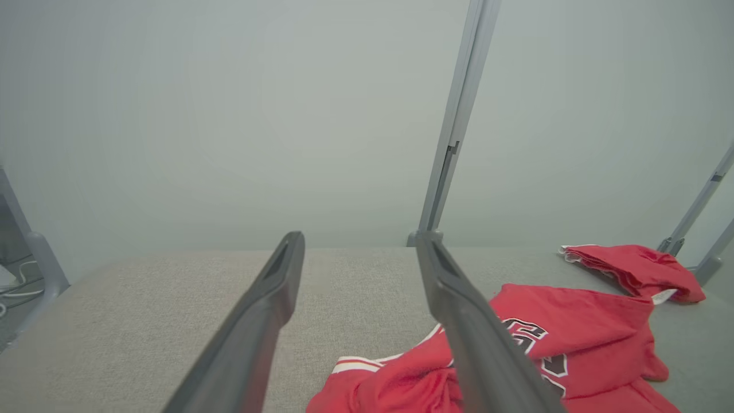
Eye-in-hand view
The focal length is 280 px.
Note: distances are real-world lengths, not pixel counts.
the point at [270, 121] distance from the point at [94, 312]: 44.8 cm.
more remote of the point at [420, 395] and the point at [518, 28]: The point at [518, 28].
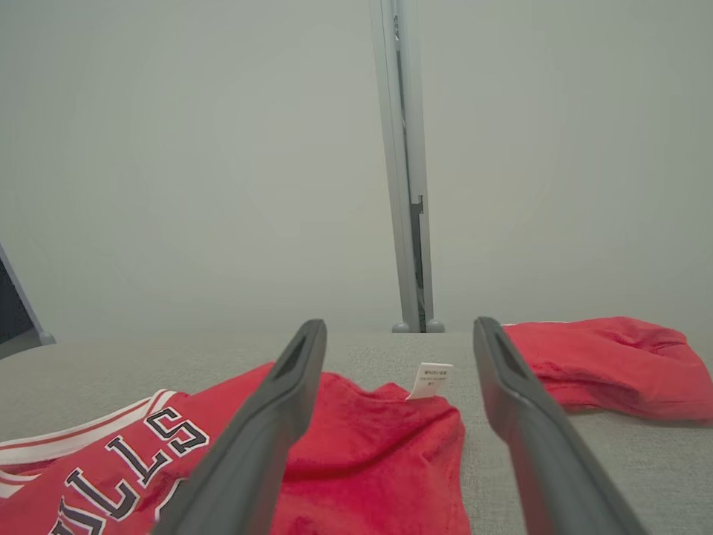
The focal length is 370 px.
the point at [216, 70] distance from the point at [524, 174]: 57.9 cm.
